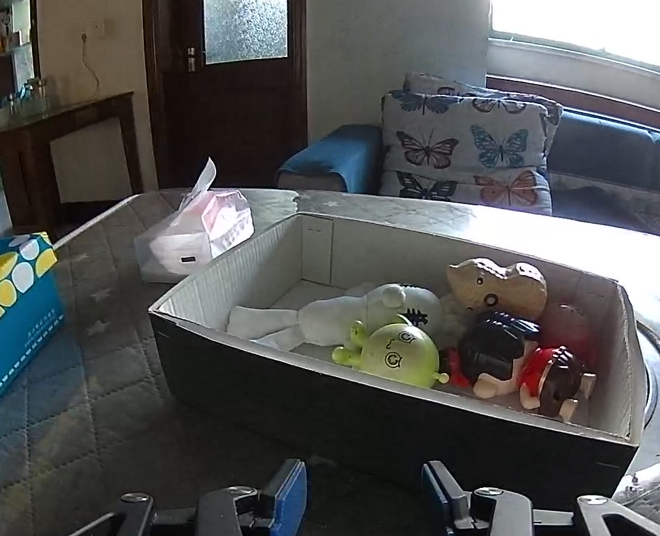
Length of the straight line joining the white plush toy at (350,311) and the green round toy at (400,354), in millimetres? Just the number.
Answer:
69
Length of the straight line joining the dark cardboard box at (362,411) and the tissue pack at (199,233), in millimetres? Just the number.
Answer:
275
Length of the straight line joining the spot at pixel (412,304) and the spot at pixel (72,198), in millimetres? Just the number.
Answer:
2874
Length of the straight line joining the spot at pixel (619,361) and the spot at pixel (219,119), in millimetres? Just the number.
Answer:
2456
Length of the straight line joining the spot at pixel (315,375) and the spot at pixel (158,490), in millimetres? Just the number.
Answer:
118
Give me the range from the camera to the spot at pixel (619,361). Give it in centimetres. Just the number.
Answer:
24.5
